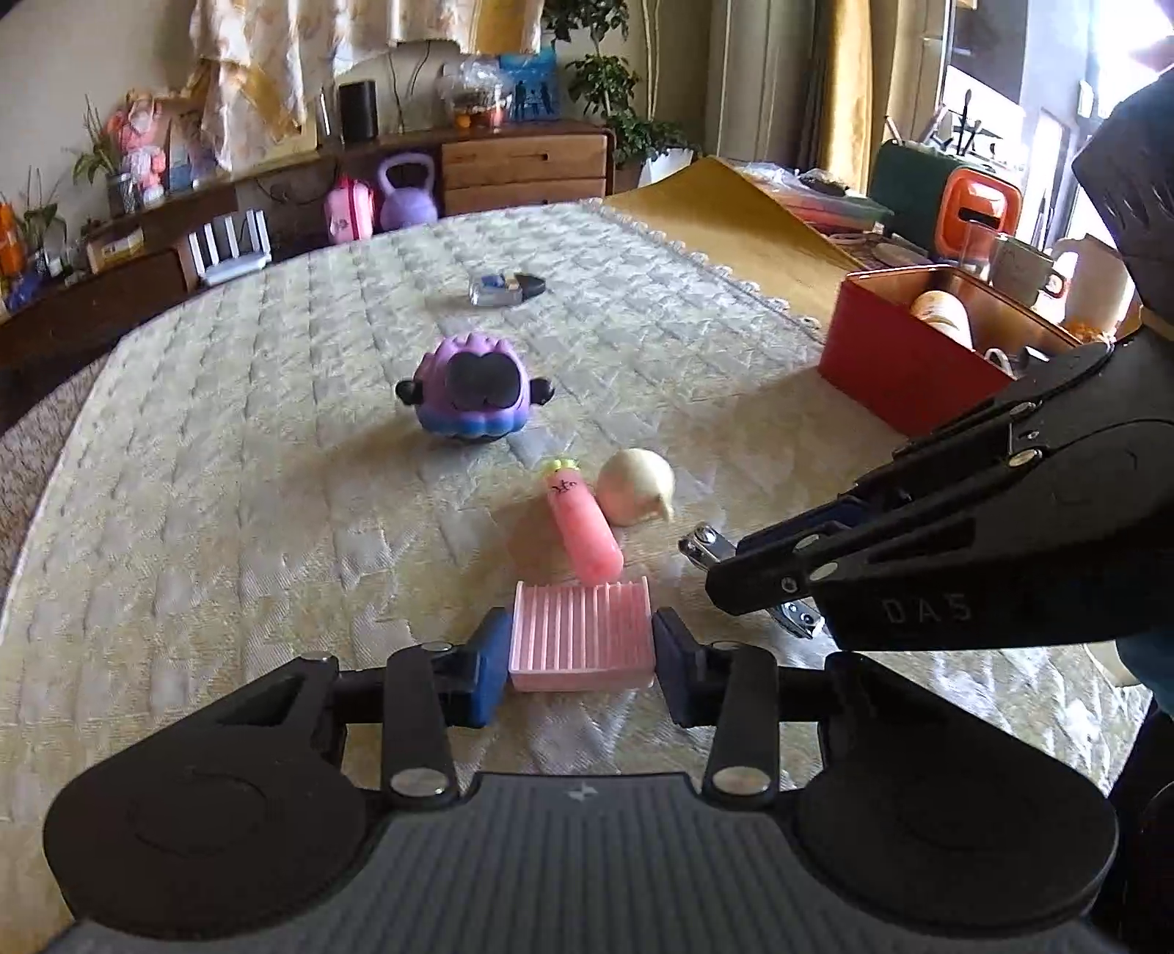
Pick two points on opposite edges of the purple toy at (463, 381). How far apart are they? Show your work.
True size ≈ 4.9 cm
Edges: (432, 351), (514, 431)
Apparent size = sqrt((514 - 432)^2 + (431 - 351)^2) = 115 px
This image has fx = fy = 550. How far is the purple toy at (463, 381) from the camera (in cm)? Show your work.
Depth = focal length * true size / apparent size = 550 * 4.9 / 115 = 23.4 cm
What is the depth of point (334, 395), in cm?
28.3
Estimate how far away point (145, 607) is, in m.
0.172
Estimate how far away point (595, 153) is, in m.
1.441
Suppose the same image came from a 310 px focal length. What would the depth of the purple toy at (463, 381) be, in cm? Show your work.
Depth = focal length * true size / apparent size = 310 * 4.9 / 115 = 13.2 cm
